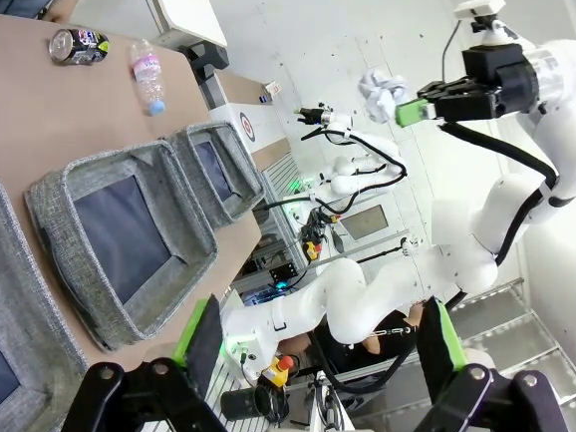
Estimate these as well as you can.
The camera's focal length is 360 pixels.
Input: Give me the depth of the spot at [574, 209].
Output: 210.2 cm.
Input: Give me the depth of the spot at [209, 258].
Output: 60.4 cm.
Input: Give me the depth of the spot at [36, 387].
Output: 26.9 cm.
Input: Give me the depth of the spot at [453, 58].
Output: 315.8 cm.
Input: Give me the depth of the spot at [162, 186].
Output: 60.5 cm.
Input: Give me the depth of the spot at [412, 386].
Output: 293.4 cm.
